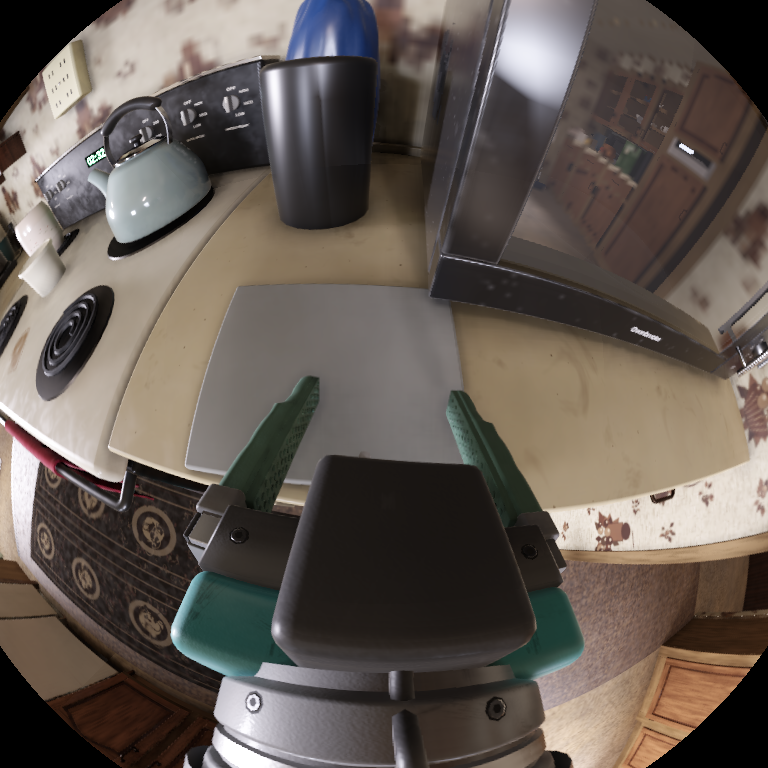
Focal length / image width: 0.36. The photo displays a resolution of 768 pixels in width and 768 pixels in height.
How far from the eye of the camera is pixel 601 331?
0.227 metres

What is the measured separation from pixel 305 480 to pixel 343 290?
0.158m

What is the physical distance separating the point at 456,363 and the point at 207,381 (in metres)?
0.191

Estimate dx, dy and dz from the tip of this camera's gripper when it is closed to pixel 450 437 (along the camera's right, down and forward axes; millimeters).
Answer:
(44, 29, 12)

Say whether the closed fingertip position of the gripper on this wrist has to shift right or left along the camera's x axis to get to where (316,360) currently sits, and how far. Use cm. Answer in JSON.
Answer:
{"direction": "left", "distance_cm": 4.9}

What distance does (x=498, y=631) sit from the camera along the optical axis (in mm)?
21

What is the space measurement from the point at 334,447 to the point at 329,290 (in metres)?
0.136

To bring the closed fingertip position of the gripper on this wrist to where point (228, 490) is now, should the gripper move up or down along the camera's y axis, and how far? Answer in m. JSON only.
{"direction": "down", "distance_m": 0.024}

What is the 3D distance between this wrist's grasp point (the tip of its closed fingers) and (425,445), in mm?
43

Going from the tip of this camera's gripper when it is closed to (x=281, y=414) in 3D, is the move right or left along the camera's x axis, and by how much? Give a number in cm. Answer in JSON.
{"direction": "left", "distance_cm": 4.6}

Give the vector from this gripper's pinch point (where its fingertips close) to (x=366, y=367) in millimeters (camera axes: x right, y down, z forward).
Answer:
(-13, -19, 31)

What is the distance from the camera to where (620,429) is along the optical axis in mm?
201

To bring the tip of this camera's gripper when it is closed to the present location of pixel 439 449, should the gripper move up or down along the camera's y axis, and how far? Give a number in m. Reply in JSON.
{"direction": "down", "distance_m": 0.036}

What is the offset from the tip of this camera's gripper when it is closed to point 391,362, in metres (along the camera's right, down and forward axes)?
(0.005, -0.023, 0.035)

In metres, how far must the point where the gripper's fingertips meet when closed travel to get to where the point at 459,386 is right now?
0.063

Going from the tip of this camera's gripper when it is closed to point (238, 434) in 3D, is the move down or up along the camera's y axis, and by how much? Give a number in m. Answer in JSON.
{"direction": "down", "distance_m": 0.027}

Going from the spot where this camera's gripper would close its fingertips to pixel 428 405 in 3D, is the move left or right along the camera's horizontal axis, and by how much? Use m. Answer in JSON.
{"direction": "right", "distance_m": 0.030}

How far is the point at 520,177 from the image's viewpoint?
0.120 metres

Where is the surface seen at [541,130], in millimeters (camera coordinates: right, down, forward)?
(85, -137, 89)

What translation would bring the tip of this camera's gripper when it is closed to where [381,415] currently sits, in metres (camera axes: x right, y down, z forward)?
(-0.002, 0.014, 0.016)
